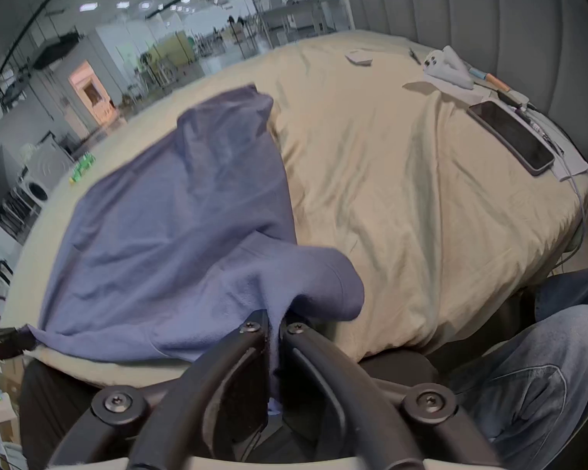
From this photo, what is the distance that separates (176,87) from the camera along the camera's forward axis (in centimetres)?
340.4

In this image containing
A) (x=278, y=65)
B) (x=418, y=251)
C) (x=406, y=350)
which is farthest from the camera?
(x=278, y=65)

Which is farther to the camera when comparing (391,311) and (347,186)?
(347,186)

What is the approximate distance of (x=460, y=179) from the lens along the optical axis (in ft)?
0.629

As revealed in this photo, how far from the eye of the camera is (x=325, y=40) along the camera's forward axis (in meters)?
0.655

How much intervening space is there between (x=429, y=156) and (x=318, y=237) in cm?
15.7

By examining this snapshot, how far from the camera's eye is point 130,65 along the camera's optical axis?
3641 millimetres

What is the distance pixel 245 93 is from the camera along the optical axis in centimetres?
39.0

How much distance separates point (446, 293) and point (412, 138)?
0.651ft

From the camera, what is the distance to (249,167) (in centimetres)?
25.9

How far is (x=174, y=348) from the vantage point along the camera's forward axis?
0.497 feet

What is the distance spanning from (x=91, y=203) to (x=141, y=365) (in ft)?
1.398

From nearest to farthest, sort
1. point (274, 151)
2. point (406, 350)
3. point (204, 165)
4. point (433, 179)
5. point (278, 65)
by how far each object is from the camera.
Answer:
point (406, 350) < point (433, 179) < point (274, 151) < point (204, 165) < point (278, 65)

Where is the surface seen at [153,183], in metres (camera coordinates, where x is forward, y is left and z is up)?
(0.329, 0.249, 0.090)

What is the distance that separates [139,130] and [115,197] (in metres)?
0.429

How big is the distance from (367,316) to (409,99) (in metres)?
0.349

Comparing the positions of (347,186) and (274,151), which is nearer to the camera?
(347,186)

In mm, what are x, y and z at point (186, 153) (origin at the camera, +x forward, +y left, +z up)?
(332, 185, 140)

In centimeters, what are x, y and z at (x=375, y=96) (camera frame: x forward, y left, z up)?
(31.6, -14.8, 23.8)

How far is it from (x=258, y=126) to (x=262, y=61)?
0.588 metres

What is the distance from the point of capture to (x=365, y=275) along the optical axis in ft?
0.564

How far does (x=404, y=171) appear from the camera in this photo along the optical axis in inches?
8.49

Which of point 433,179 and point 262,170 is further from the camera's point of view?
point 262,170
